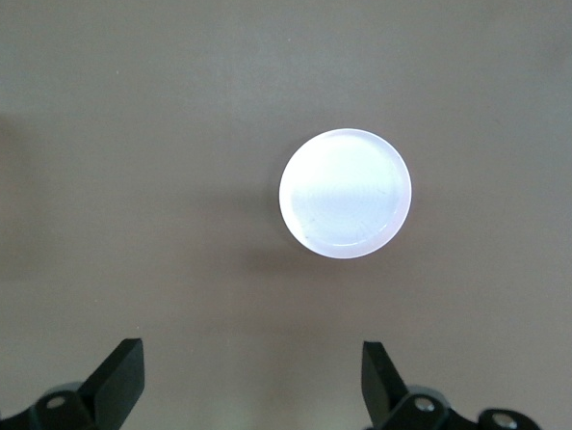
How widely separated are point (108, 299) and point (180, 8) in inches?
17.24

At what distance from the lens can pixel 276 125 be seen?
520 mm

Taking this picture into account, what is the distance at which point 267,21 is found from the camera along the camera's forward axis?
1.611ft

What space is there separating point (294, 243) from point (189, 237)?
15.7 centimetres

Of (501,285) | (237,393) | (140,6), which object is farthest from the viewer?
(237,393)

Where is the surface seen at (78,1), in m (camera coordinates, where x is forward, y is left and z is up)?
(0.488, 0.277, 0.285)

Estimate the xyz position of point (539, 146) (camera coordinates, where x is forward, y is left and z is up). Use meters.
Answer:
(0.520, -0.354, 0.096)

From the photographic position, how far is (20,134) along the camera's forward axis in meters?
0.525

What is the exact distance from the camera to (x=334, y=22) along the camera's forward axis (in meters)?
0.490

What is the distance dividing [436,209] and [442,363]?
250 mm

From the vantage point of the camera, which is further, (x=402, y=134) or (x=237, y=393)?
(x=237, y=393)

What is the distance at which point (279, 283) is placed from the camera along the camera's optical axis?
0.568 metres

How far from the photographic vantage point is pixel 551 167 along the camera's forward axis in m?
0.526

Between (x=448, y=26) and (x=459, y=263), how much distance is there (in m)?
0.331

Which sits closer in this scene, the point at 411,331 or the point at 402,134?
the point at 402,134

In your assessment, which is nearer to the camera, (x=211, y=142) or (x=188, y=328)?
(x=211, y=142)

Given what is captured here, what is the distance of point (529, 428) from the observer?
0.095 meters

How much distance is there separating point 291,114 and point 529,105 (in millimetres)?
325

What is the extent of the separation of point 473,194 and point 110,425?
537 millimetres

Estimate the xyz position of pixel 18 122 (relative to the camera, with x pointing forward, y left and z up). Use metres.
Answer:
(0.522, 0.383, 0.132)

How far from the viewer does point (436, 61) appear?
499 millimetres

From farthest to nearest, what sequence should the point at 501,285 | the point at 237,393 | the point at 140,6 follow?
the point at 237,393 > the point at 501,285 > the point at 140,6

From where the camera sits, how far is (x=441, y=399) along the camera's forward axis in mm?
602
